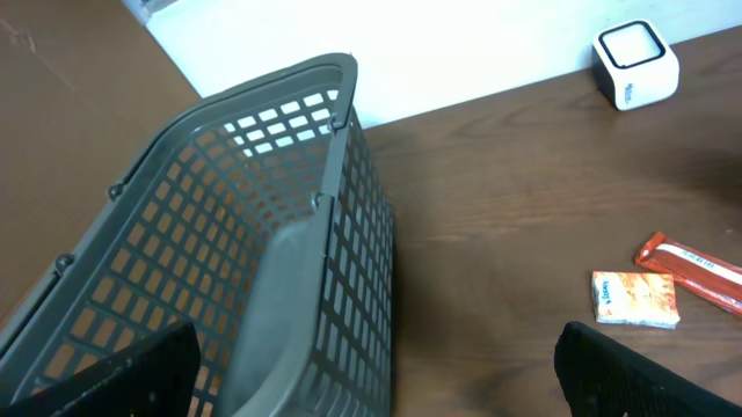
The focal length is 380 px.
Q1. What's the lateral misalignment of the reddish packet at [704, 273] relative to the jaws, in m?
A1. Right: 0.341 meters

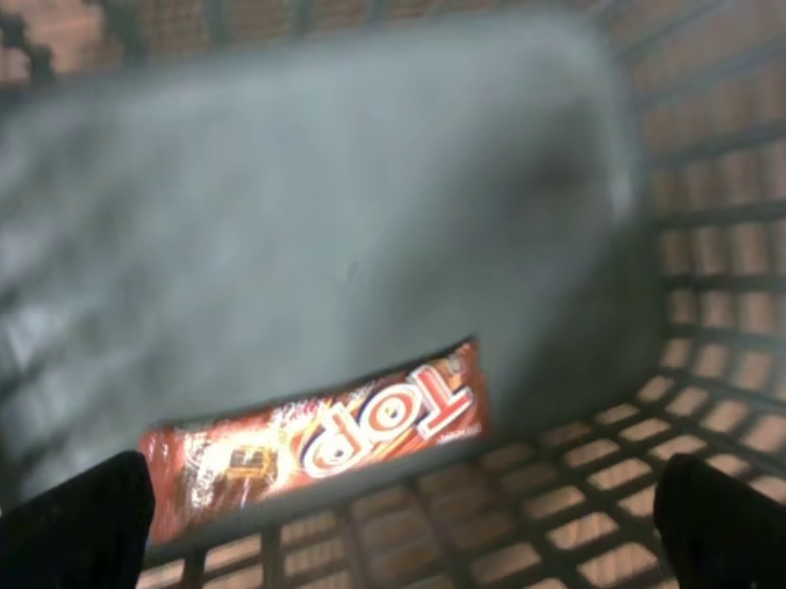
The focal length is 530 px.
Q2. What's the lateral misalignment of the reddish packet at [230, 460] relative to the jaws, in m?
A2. Left: 0.082 meters

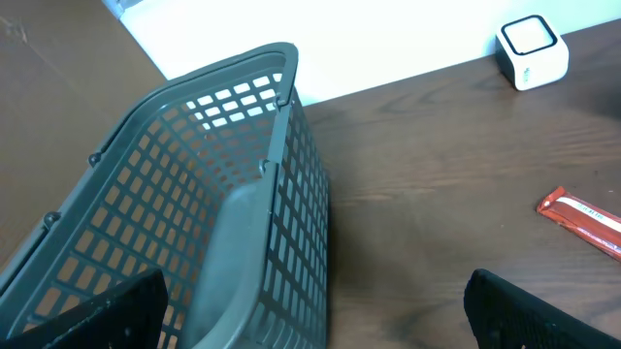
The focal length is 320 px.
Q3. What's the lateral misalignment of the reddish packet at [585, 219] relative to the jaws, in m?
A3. Right: 0.340 meters

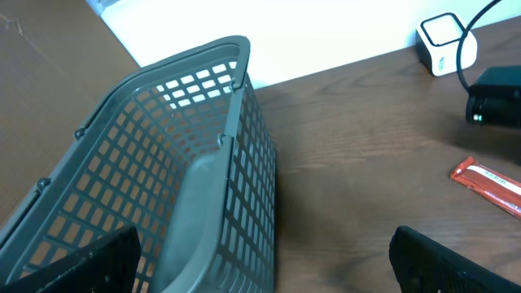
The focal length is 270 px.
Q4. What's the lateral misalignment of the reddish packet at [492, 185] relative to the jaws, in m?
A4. Right: 0.340 meters

